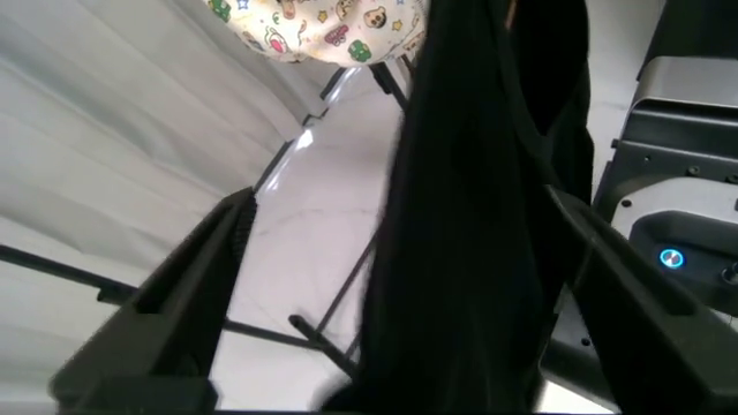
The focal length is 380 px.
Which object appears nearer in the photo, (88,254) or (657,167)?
(657,167)

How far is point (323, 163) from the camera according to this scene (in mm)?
1696

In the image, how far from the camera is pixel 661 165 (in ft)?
1.079

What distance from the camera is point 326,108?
6.055 feet

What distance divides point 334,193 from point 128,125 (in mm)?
804

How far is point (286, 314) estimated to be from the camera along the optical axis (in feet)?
4.607

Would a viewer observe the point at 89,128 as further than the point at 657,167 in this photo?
Yes

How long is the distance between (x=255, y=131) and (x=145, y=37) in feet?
1.833

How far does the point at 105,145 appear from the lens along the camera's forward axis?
1313mm

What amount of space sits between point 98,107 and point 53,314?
31.04 inches

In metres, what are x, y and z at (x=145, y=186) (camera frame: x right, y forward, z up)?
(-0.876, 1.466, 0.096)

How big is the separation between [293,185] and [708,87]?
153.4cm

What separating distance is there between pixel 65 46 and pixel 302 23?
0.904 m

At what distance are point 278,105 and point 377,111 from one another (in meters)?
0.453

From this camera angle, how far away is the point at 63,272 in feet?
1.983

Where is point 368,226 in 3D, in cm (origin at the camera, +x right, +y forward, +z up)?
(0.3, 141.7, -6.2)

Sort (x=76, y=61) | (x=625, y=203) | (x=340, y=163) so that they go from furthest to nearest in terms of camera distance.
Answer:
(x=340, y=163) > (x=76, y=61) > (x=625, y=203)

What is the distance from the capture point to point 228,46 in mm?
1495

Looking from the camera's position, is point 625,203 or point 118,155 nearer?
point 625,203

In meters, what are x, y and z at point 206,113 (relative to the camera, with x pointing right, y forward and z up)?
(-0.667, 1.546, 0.403)

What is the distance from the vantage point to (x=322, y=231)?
151.5 centimetres

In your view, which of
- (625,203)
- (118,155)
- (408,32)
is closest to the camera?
(625,203)

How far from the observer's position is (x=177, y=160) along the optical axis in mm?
1508
